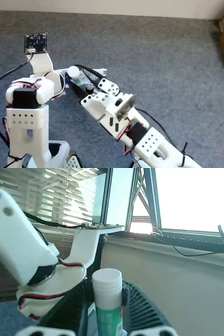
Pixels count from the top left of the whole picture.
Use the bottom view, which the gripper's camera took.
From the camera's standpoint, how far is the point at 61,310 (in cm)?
8.8

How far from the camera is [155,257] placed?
571mm

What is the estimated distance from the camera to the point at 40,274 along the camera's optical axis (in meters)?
0.127

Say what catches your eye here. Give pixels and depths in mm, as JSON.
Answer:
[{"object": "glue stick", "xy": [107, 315], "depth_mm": 116}]

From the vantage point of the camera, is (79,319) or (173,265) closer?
(79,319)

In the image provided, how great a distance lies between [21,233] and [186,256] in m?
0.453

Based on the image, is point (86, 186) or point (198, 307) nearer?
point (198, 307)

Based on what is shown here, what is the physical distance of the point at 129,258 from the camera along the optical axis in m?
0.674

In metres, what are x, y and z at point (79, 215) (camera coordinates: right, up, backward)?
(-0.172, 0.174, -0.747)

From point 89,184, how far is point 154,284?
0.545 m

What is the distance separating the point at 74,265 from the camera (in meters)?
0.149

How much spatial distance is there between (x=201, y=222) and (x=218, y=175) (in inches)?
8.78

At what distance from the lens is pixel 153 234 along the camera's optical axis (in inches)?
22.15

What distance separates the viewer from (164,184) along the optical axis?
0.972 meters

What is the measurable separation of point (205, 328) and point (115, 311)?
0.437 m

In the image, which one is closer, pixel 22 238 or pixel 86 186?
pixel 22 238

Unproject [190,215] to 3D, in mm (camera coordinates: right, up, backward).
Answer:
(406, 200, -859)

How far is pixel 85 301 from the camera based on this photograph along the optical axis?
0.102m
